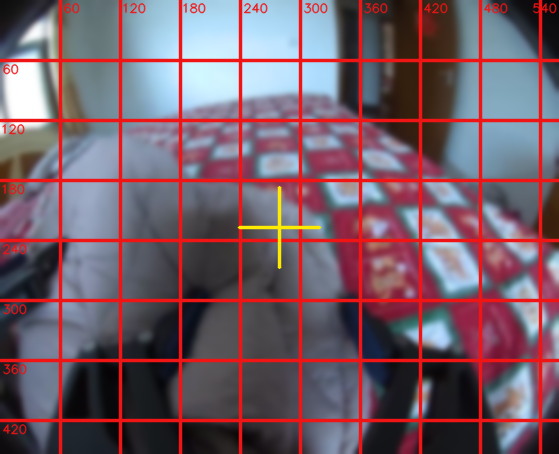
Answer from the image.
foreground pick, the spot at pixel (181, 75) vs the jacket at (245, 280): The jacket at (245, 280)
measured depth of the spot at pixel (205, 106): 1031 mm
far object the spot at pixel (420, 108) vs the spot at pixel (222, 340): The spot at pixel (420, 108)
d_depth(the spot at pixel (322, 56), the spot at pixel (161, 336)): 1509 mm
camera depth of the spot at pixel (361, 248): 213 mm
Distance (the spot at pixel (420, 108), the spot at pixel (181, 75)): 2372 mm
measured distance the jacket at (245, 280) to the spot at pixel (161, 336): 55 mm
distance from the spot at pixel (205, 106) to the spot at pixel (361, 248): 1195 mm
